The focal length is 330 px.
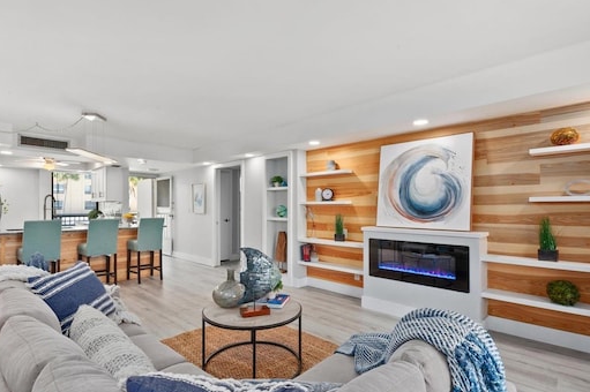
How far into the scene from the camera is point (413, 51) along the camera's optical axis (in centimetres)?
268

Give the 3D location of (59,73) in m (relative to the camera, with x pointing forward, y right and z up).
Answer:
(2.94, -2.10, 1.09)

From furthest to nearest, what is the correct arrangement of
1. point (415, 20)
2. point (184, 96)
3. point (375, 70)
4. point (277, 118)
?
point (277, 118)
point (184, 96)
point (375, 70)
point (415, 20)

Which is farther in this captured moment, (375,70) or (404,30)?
(375,70)

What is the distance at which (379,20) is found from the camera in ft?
7.36

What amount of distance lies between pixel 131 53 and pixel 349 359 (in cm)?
270

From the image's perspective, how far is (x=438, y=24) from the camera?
2304mm

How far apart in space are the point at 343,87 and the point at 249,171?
3032mm

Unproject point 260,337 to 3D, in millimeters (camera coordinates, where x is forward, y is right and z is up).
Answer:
(3191, -339, -1366)

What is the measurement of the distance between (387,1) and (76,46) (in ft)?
7.33

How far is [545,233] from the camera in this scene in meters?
3.11

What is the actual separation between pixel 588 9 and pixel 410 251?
2.58 metres

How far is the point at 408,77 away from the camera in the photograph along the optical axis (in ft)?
10.5

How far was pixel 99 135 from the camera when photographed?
5.39 m

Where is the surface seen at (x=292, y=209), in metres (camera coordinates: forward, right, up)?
(5.15, -0.04, -0.21)

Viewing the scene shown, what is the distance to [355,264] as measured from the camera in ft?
15.5

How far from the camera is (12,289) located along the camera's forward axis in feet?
5.74

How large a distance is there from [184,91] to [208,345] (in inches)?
99.5

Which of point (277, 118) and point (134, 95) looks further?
point (277, 118)

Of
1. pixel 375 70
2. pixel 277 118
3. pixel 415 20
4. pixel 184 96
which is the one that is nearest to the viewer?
pixel 415 20

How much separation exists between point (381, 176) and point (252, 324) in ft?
9.02

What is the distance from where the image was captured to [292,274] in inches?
202

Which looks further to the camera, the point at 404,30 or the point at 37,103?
the point at 37,103
